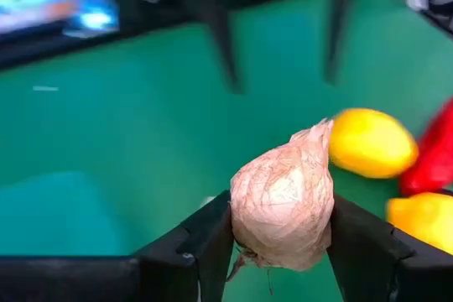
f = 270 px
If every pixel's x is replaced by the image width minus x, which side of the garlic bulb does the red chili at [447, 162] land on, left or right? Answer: left
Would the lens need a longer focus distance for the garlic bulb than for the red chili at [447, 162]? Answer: no
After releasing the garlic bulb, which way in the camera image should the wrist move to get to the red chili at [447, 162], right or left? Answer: right
